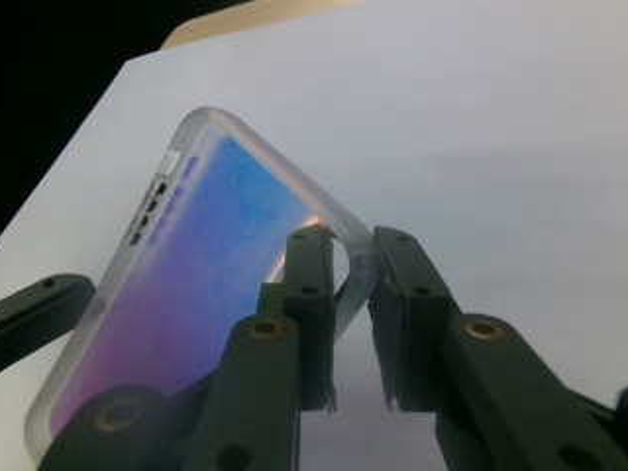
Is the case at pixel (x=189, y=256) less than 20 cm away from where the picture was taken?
Yes.
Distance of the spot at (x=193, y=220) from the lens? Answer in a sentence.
That's 13.5 cm.
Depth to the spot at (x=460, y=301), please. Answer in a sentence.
It's roughly 18.6 cm from the lens.
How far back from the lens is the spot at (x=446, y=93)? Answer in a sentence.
That's 25.4 cm.
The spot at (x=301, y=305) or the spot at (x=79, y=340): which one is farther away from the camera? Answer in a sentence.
I think the spot at (x=79, y=340).
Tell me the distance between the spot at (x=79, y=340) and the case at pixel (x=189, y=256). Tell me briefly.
About 6.0 cm apart.
